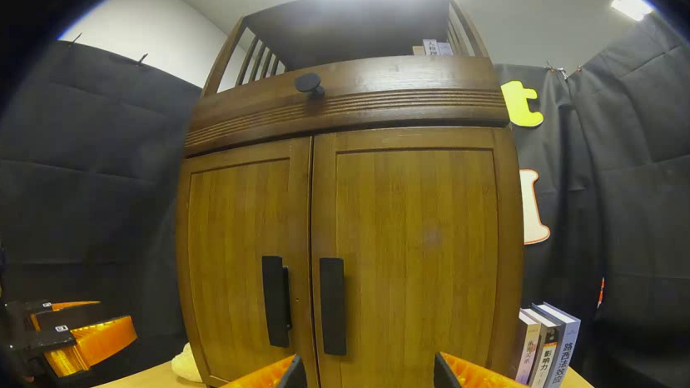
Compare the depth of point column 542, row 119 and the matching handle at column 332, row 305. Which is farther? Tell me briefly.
It's point column 542, row 119.
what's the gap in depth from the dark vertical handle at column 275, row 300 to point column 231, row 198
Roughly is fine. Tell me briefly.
7 cm farther.
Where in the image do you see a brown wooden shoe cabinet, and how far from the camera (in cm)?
column 352, row 265, 30 cm
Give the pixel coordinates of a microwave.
I don't see any microwave in this image.
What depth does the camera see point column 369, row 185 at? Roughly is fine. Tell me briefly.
About 31 cm from the camera.
